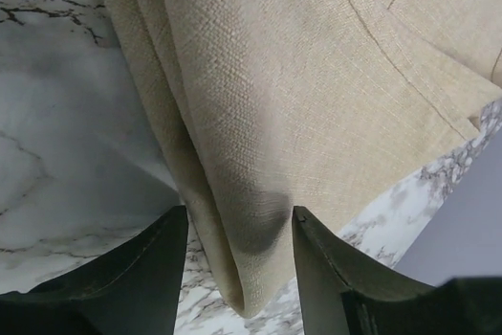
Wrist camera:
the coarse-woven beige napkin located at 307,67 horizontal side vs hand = Right
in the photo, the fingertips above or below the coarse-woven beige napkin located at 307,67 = Below
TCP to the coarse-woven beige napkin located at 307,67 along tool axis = 3.9 centimeters
